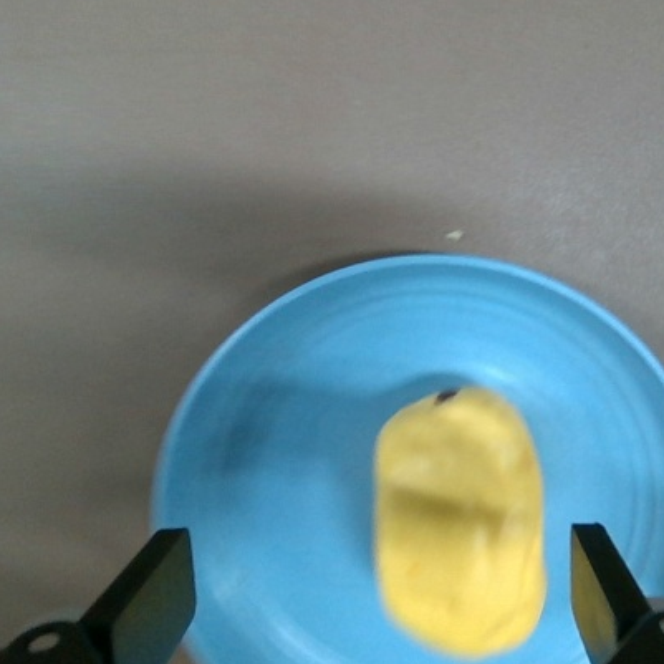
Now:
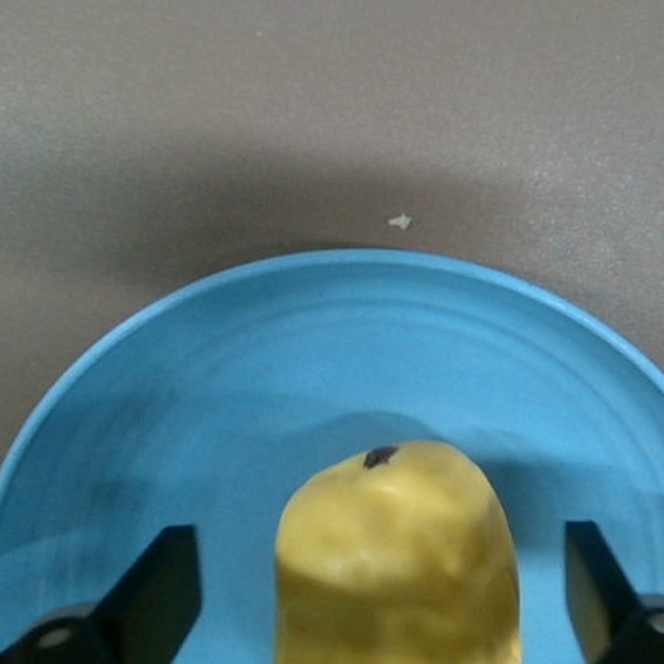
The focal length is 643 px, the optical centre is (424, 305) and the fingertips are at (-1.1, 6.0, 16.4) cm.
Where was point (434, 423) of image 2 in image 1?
[480, 379]
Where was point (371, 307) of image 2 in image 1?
[434, 295]
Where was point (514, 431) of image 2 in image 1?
[537, 387]
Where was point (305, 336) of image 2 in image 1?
[384, 317]
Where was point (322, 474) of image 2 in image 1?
[403, 410]
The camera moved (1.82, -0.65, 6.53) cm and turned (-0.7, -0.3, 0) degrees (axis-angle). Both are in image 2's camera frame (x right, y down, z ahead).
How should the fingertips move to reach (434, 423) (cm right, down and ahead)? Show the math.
Same point in image 1: (480, 379)
Lens distortion: small
Corrected for the turn = (480, 379) rotated by (0.7, 0.3, 0) degrees = (483, 371)
Parallax in y = 371 - 423 = -52 px
Pixels from centre = 371 - 305 = 66 px
Depth = (focal length * move down - pixels from centre * move ahead) / parallax = (643 * (-0.65) - 66 * 6.53) / (-52) = (-417.95 - 430.98) / (-52) = -848.93 / (-52) = 16.3 cm
Right of the camera = (x - centre x) * depth / focal length = (434 - 424) * 16.3 / 643 = 0.3 cm
Down from the camera = (y - centre y) * depth / focal length = (423 - 305) * 16.3 / 643 = 3.0 cm
Offset = (right, down, depth) - fingertips = (0.3, 3.0, 16.3) - (-1.1, 6.0, 16.4) = (1.4, -3.0, -0.1) cm
Between the fingers? no
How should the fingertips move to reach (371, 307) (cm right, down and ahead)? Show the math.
Same point in image 1: (434, 295)
Lens distortion: small
Corrected for the turn = (434, 295) rotated by (0.7, 0.3, 0) degrees = (437, 287)
Parallax in x = 437 - 371 = 66 px
Pixels from centre = 437 - 424 = 13 px
Depth = (focal length * move right - pixels from centre * move ahead) / parallax = (643 * 1.82 - 13 * 6.53) / 66 = (1170.26 - 84.89) / 66 = 1085.37 / 66 = 16.4 cm
Right of the camera = (x - centre x) * depth / focal length = (371 - 424) * 16.4 / 643 = -1.4 cm
Down from the camera = (y - centre y) * depth / focal length = (307 - 305) * 16.4 / 643 = 0.1 cm
Offset = (right, down, depth) - fingertips = (-1.4, 0.1, 16.4) - (-1.1, 6.0, 16.4) = (-0.3, -5.9, 0.0) cm
Between the fingers? no
